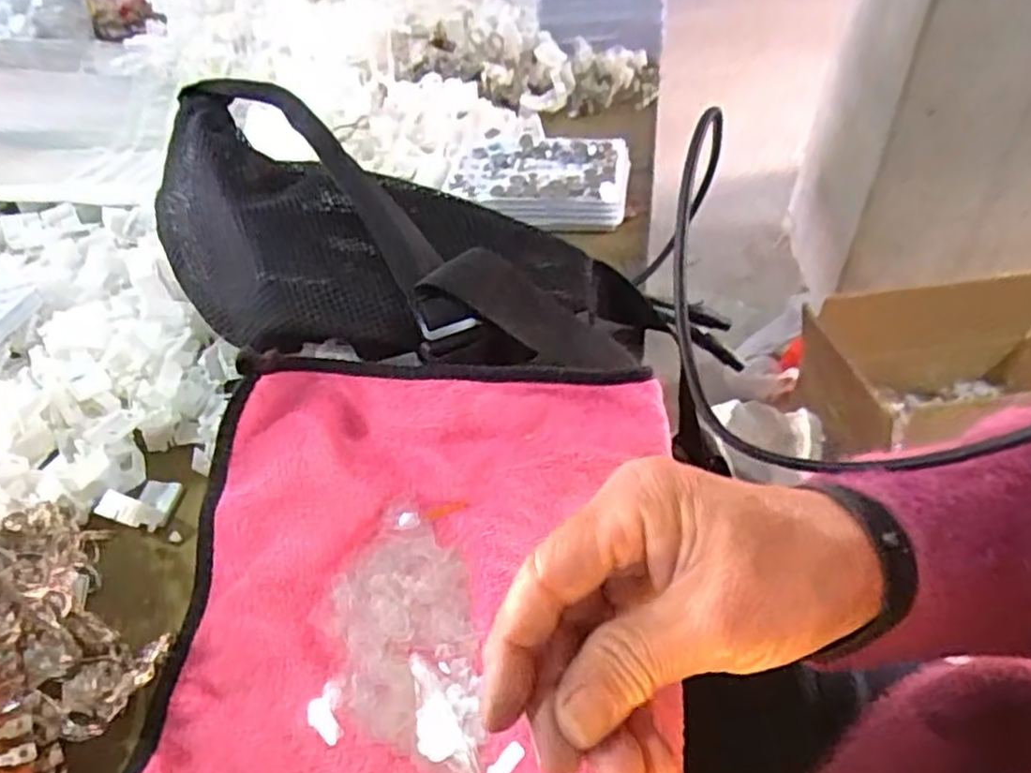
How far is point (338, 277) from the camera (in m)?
0.36
